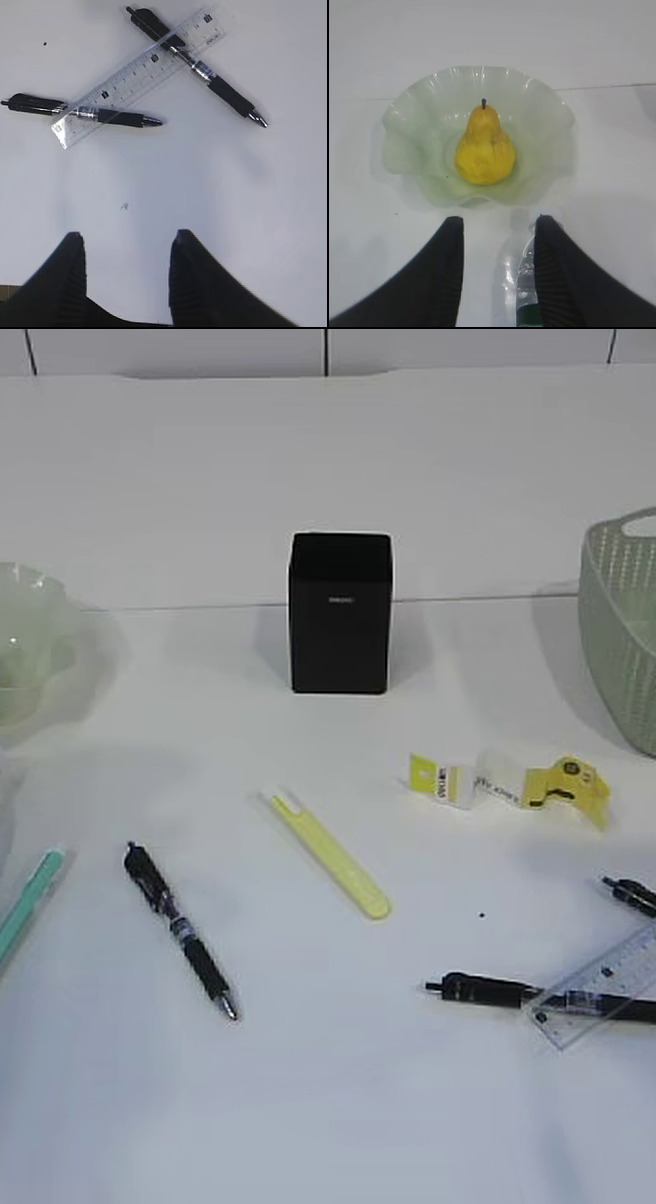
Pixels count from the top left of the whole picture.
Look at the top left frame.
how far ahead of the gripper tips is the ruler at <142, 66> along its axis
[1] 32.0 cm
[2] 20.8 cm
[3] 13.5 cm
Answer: [2]
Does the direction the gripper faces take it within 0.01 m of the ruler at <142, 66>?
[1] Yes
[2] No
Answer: [2]
